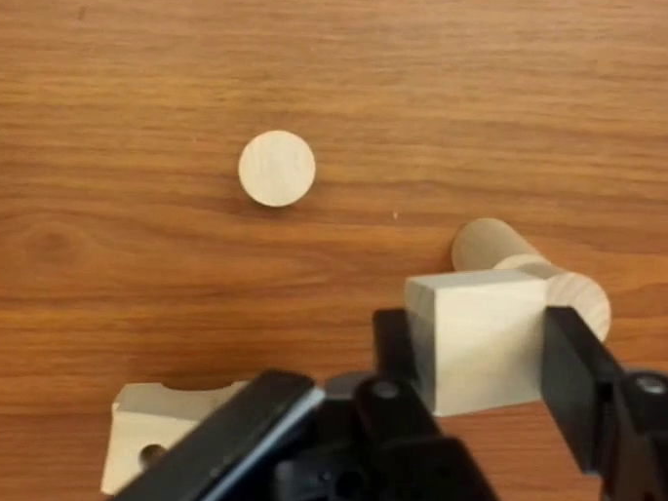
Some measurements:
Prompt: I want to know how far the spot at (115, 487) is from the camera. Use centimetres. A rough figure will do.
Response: Roughly 24 centimeters

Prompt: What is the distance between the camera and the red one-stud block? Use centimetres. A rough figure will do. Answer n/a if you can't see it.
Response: n/a

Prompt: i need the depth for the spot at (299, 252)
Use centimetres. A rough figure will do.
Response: Roughly 31 centimeters

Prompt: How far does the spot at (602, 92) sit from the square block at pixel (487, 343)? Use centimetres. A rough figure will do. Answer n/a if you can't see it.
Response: Roughly 19 centimeters

